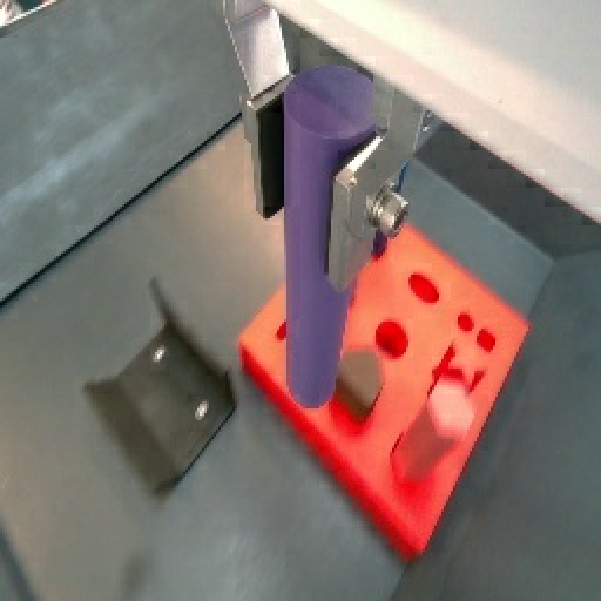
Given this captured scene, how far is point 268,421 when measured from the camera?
0.406 m

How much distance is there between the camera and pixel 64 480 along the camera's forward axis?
376 mm

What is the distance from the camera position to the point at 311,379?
206 mm

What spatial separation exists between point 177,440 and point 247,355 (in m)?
0.100

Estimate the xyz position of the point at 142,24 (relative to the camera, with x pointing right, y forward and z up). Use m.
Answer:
(-0.227, 0.543, 0.310)

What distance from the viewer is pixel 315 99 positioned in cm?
12.3

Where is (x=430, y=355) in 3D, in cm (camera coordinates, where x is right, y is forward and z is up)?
(14.6, 38.8, -4.4)

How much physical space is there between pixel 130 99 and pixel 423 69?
0.567 metres

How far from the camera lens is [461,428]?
9.81 inches

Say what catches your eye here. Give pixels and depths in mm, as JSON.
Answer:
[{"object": "fixture", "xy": [160, 400], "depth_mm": 407}, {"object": "board", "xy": [404, 404], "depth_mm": 364}]

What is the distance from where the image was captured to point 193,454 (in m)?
0.383

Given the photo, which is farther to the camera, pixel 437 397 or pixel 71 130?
pixel 71 130

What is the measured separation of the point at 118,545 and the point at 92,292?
0.789 feet

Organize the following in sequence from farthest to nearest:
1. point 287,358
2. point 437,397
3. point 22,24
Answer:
1. point 22,24
2. point 437,397
3. point 287,358

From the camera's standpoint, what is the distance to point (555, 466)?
0.322 m

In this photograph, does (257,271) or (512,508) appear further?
(257,271)

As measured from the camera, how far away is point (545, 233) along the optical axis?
503mm
